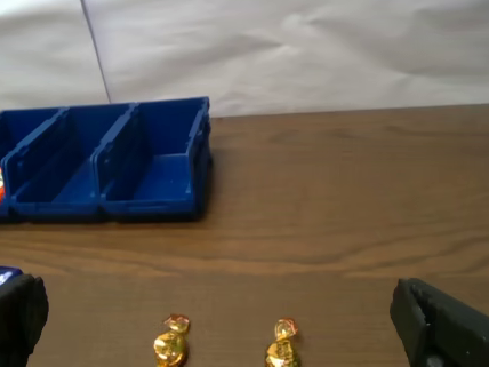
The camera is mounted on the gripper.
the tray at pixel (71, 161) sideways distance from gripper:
left: 20.7 centimeters
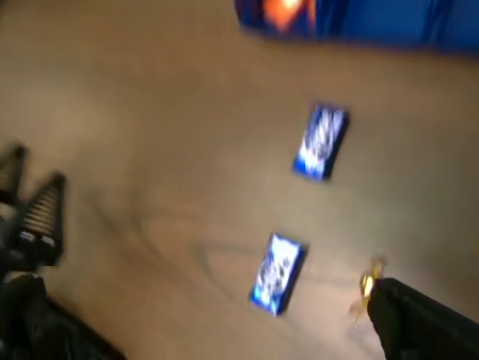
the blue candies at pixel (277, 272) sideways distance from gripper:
right: 6.6 centimeters
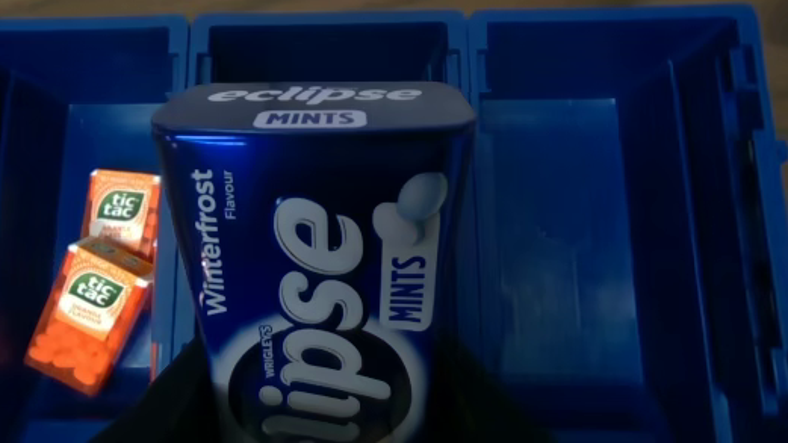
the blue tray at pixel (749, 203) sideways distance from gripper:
right: 13.6 centimeters
